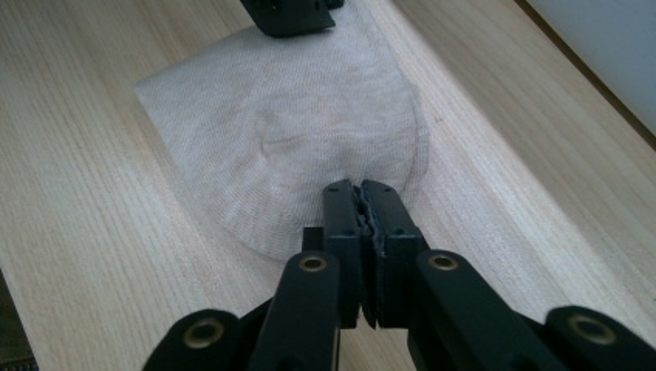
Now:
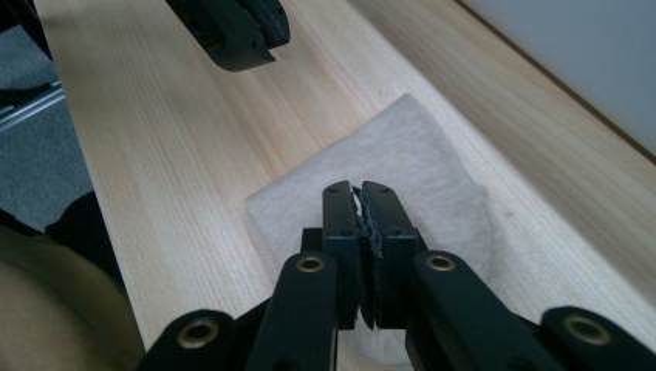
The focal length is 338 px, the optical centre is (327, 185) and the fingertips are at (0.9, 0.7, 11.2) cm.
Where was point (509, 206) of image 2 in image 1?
[440, 110]
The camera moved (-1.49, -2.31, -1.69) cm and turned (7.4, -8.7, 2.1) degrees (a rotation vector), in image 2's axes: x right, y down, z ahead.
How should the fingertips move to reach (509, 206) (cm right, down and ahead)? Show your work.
In image 1: (440, 110)
Lens distortion: small
Corrected for the turn = (440, 110) rotated by (-7.4, 8.7, -2.1) degrees = (495, 146)
Parallax in y = 146 - 206 = -60 px
Pixels from centre = 146 - 185 = -39 px
Depth = (focal length × move down - pixels from centre × move ahead) / parallax = (338 × (-2.31) - (-39) × (-1.69)) / (-60) = (-780.78 - 65.91) / (-60) = -846.69 / (-60) = 14.1 cm
Right of the camera = (x - centre x) × depth / focal length = (509 - 327) × 14.1 / 338 = 7.6 cm
Down from the camera = (y - centre y) × depth / focal length = (206 - 185) × 14.1 / 338 = 0.9 cm
Offset = (right, down, depth) - fingertips = (7.6, 0.9, 14.1) - (0.9, 0.7, 11.2) = (6.7, 0.2, 2.9) cm
Is that point where the fingertips would close? no
